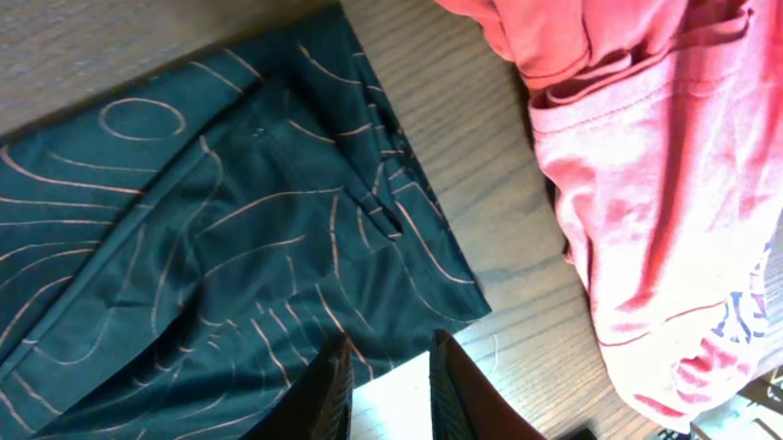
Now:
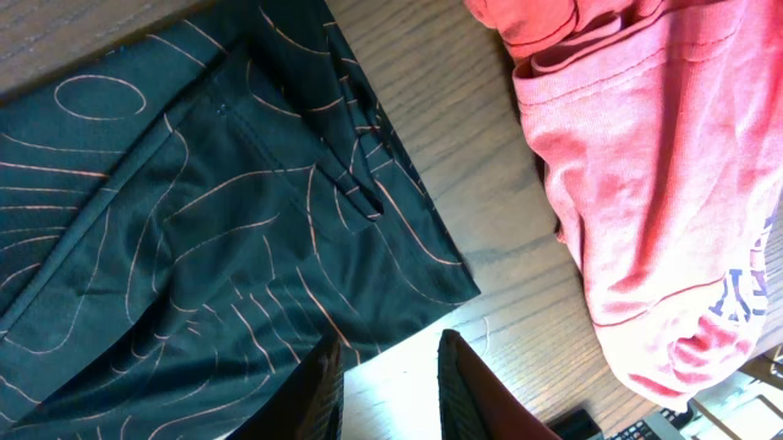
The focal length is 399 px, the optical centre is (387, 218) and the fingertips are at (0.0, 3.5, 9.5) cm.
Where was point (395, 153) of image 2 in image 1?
[416, 176]
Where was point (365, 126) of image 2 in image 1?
[389, 150]
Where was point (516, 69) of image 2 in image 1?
[532, 99]
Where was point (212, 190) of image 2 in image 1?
[242, 208]
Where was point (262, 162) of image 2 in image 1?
[294, 183]
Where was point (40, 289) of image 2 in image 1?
[72, 300]
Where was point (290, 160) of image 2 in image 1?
[320, 182]
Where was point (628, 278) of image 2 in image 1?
[633, 298]
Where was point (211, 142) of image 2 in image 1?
[245, 163]
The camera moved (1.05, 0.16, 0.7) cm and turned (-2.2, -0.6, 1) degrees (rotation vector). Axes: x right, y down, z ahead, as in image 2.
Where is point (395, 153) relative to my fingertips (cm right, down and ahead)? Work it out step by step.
Same point in image 1: (416, 176)
Lens distortion: small
Without the rotation = (416, 176) rotated by (2.2, 0.6, -1) degrees = (419, 160)
Disparity in x = 419 - 395 = 24 px
Pixels from centre = 419 - 387 = 32 px
Depth = (focal length * move right - pixels from centre * move ahead) / disparity = (399 * 1.05 - 32 * 0.7) / 24 = (418.95 - 22.4) / 24 = 396.55 / 24 = 16.5 cm
Right of the camera = (x - centre x) * depth / focal length = (395 - 387) * 16.5 / 399 = 0.3 cm
Down from the camera = (y - centre y) * depth / focal length = (153 - 218) * 16.5 / 399 = -2.7 cm
From the fingertips = (right, down, depth) - fingertips = (0.3, -2.7, 16.5) - (0.0, 3.5, 9.5) = (0.3, -6.2, 7.0) cm
Between the fingers? no
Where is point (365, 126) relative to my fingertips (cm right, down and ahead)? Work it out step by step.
Same point in image 1: (389, 150)
Lens distortion: small
Without the rotation = (389, 150) rotated by (2.2, 0.6, -1) degrees = (392, 134)
Disparity in x = 392 - 365 = 27 px
Pixels from centre = 392 - 387 = 5 px
Depth = (focal length * move right - pixels from centre * move ahead) / disparity = (399 * 1.05 - 5 * 0.7) / 27 = (418.95 - 3.5) / 27 = 415.45 / 27 = 15.4 cm
Right of the camera = (x - centre x) * depth / focal length = (365 - 387) * 15.4 / 399 = -0.8 cm
Down from the camera = (y - centre y) * depth / focal length = (126 - 218) * 15.4 / 399 = -3.6 cm
From the fingertips = (right, down, depth) - fingertips = (-0.8, -3.6, 15.4) - (0.0, 3.5, 9.5) = (-0.8, -7.1, 5.9) cm
Between the fingers? no
